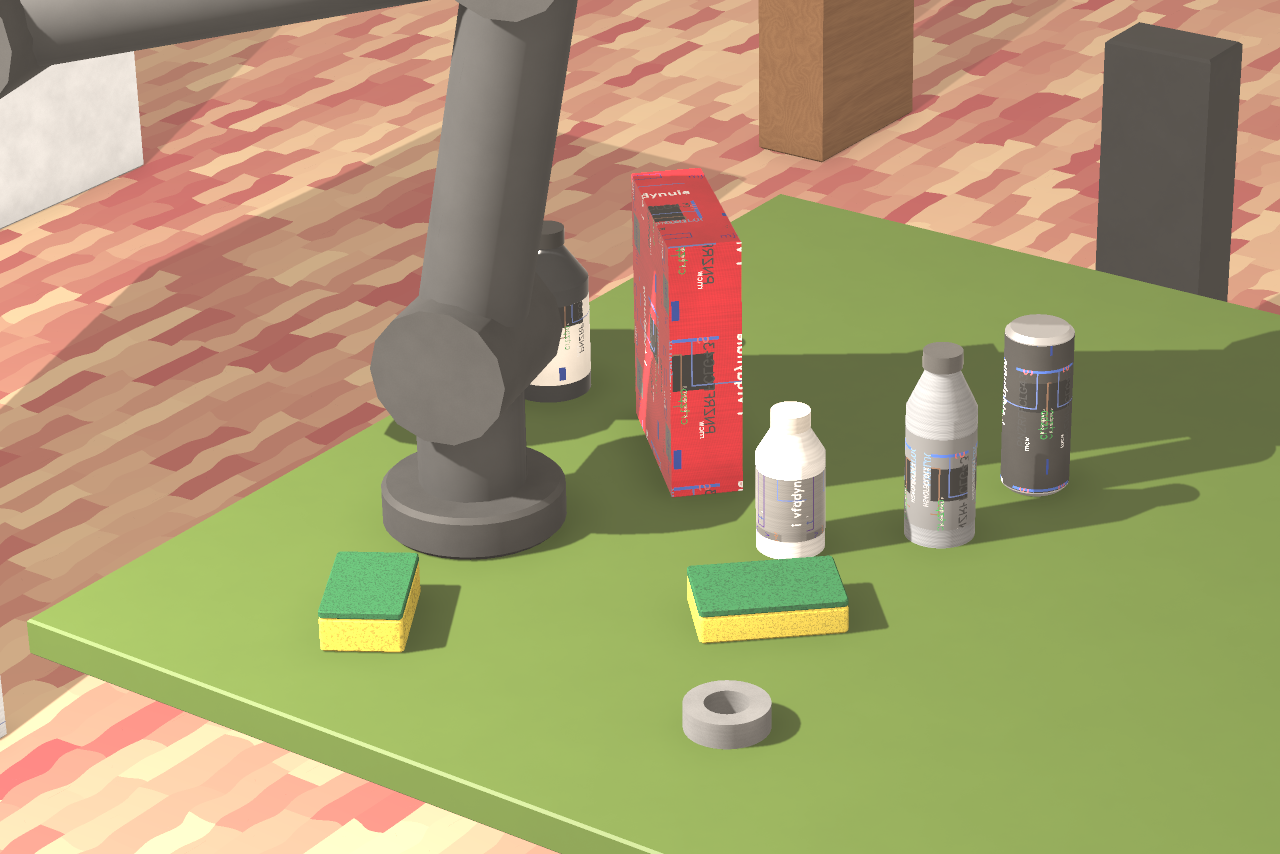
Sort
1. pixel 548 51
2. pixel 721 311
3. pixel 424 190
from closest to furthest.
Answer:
pixel 548 51, pixel 721 311, pixel 424 190

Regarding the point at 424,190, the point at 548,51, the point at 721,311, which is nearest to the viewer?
the point at 548,51

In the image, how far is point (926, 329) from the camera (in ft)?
9.74

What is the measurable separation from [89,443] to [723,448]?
7.173 feet

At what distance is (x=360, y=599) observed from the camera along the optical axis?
2480 mm

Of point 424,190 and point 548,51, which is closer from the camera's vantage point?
point 548,51

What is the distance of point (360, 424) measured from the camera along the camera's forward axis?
474.7 cm

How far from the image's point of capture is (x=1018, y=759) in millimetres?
2329

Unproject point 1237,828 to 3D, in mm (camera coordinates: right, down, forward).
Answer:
(387, 260, 2247)

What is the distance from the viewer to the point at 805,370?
2.90 meters

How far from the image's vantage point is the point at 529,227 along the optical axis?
252.3 cm

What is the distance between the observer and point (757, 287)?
3057 millimetres

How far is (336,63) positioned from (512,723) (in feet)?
12.50

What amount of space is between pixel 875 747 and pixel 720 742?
0.10 m

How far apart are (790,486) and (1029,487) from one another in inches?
8.56

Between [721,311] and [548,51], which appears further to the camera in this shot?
[721,311]

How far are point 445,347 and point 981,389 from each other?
53.2 centimetres

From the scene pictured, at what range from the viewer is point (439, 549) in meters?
2.60

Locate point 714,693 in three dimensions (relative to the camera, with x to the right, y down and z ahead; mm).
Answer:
(51, 183, 2380)

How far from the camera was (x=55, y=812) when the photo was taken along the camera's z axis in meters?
3.86

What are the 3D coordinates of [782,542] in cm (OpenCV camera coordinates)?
(10.6, 8.6, 258.7)

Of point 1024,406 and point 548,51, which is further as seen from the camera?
point 1024,406

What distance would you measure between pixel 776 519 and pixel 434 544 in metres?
0.26
